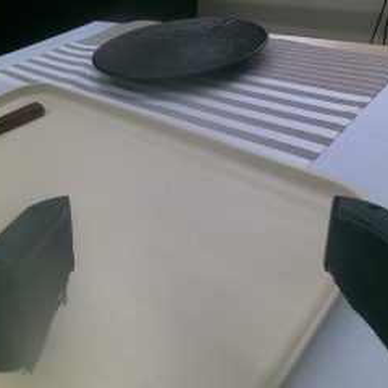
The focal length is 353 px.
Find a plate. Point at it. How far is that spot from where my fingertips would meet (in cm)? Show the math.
Where the fingertips would meet: pixel (195, 214), depth ≈ 11.2 cm
Plate: pixel (181, 44), depth ≈ 45.4 cm
Ahead = object depth - fingertip depth = 45.4 - 11.2 = 34.2 cm
Right of the fingertips ≈ 1.0 cm
Down from the fingertips ≈ -20.0 cm
Total distance = sqrt(ahead^2 + right^2 + down^2) = sqrt(34.2^2 + 1.0^2 + (-20.0)^2) = 39.6 cm
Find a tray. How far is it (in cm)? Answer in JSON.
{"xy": [165, 210], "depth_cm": 21.8}
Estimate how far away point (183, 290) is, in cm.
17.1
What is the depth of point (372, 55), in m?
0.37
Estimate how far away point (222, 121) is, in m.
0.30
